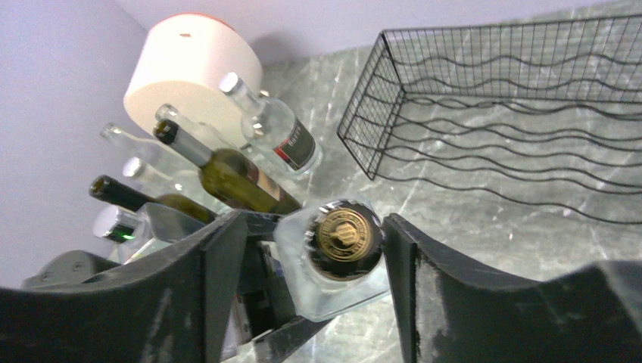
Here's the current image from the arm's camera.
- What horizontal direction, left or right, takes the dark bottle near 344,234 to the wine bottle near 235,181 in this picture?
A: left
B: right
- A
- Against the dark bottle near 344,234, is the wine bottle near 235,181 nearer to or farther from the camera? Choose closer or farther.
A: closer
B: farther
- B
